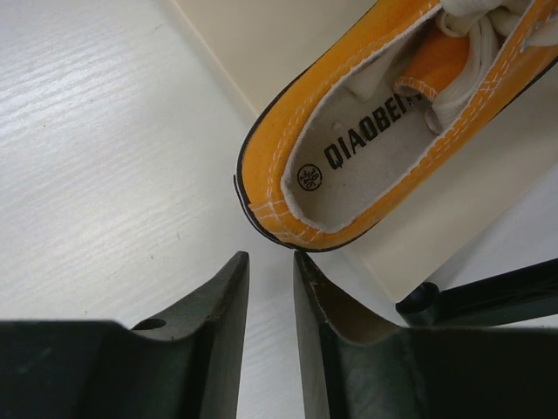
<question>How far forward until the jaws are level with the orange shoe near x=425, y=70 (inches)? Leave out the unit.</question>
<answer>1.6</answer>
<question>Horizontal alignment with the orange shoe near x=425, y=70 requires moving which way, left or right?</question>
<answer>right</answer>
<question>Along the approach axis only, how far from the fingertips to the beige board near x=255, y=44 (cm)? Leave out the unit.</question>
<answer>7.8</answer>
